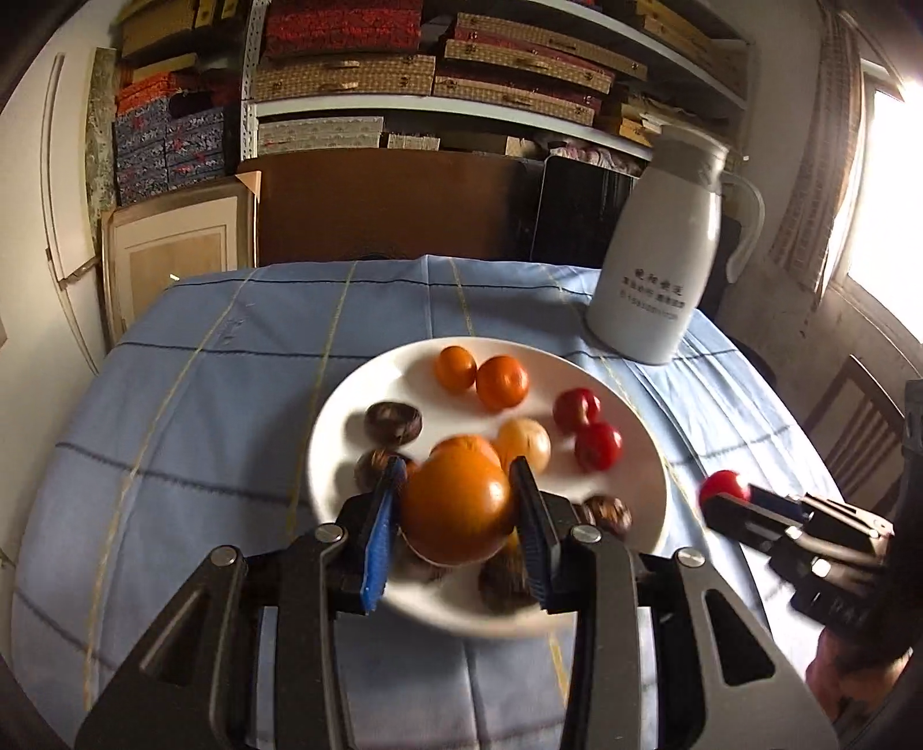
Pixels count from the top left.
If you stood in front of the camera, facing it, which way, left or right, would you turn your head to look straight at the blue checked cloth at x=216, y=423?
right
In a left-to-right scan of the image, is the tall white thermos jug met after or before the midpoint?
after
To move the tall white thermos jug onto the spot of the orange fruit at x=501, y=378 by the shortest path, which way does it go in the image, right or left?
left
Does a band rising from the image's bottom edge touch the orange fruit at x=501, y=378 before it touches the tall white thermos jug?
yes
